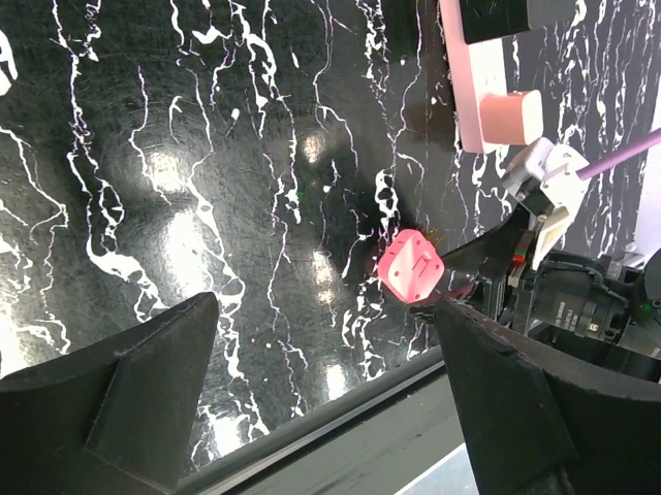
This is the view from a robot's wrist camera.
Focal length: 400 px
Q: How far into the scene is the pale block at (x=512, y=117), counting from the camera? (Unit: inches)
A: 13.3 in
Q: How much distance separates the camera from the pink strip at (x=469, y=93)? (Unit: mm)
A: 358 mm
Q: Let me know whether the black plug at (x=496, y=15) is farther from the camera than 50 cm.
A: no
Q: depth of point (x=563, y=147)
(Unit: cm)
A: 25.6 cm
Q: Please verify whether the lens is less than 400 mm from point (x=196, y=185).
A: yes
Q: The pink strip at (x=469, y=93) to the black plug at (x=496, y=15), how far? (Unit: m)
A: 0.070 m
